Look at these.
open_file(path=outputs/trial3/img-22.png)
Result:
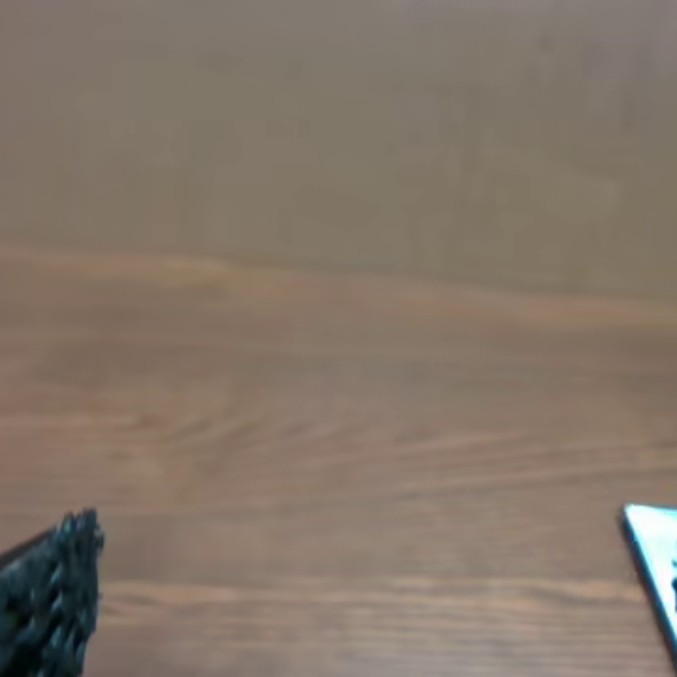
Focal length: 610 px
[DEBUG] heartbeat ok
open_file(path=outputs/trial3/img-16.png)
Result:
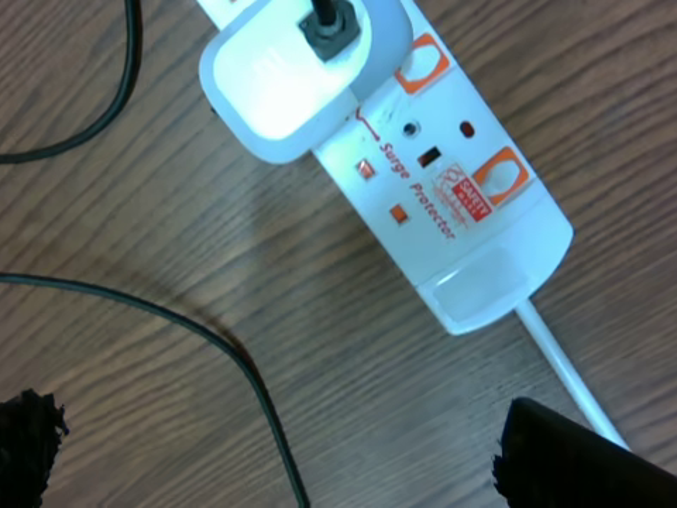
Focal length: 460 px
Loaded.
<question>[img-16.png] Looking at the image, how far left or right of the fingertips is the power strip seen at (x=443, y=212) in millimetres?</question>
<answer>64 millimeters to the right</answer>
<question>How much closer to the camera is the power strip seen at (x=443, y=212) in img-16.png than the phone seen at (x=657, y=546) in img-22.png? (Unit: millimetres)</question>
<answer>154 millimeters</answer>
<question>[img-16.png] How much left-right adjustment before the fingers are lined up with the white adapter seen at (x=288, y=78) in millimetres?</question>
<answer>1 millimeter to the right</answer>
